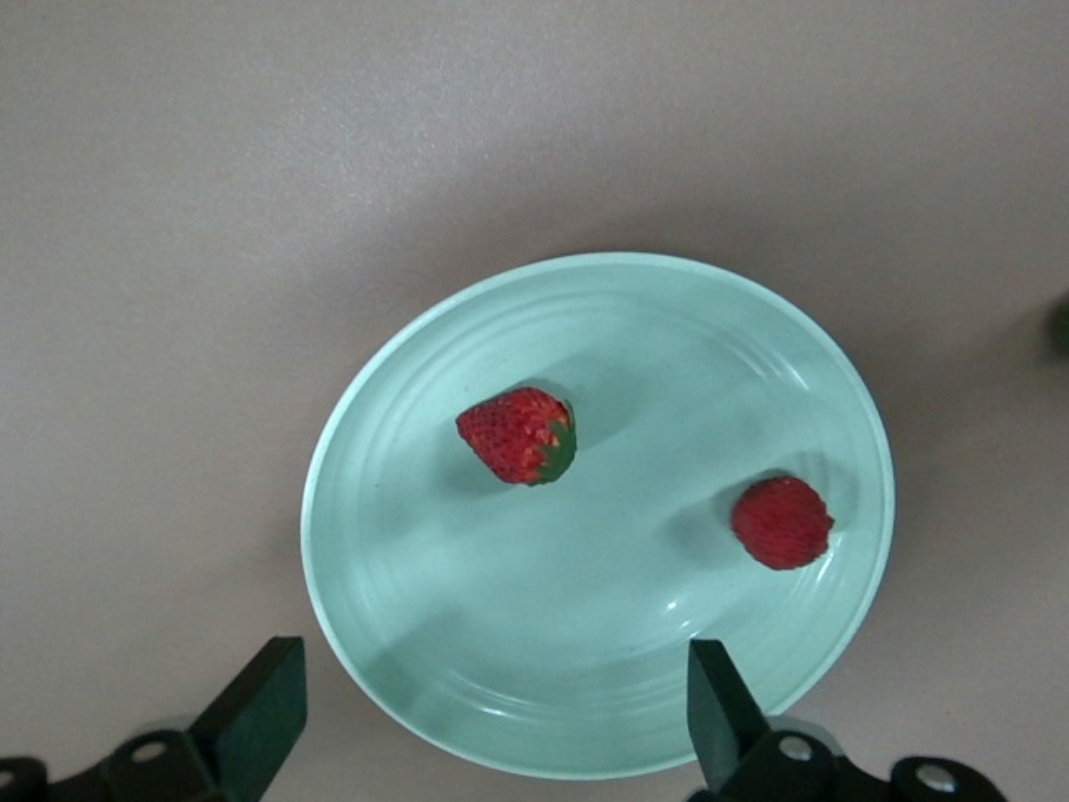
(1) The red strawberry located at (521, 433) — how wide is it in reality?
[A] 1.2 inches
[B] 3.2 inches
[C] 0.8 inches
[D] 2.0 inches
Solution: A
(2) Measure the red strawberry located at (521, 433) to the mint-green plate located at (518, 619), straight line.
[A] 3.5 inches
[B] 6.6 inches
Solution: A
